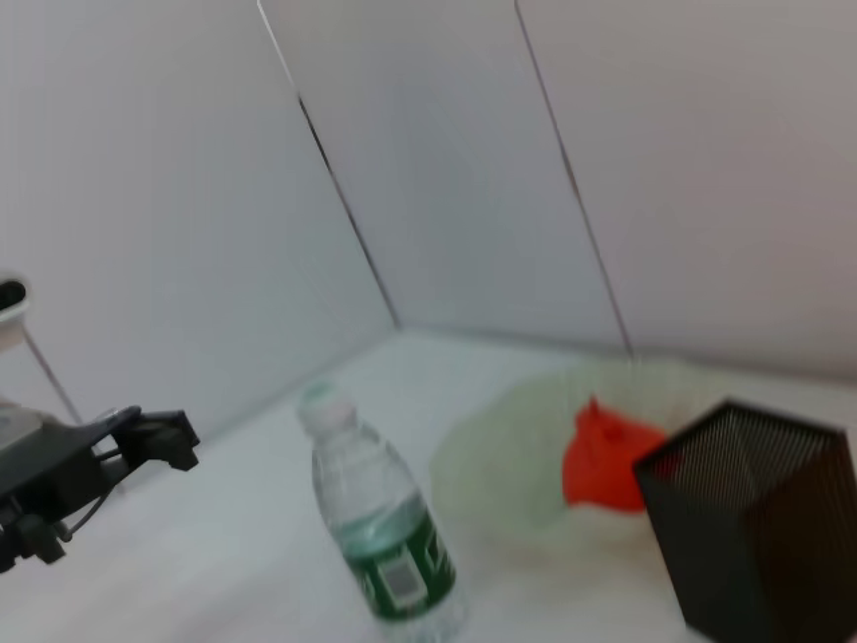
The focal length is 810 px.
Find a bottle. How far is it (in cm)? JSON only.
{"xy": [378, 537], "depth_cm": 47.7}
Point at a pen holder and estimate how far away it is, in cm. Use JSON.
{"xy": [757, 524], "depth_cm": 35.8}
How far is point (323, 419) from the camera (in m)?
0.466
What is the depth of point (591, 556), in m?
0.528
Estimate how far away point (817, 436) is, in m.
0.385
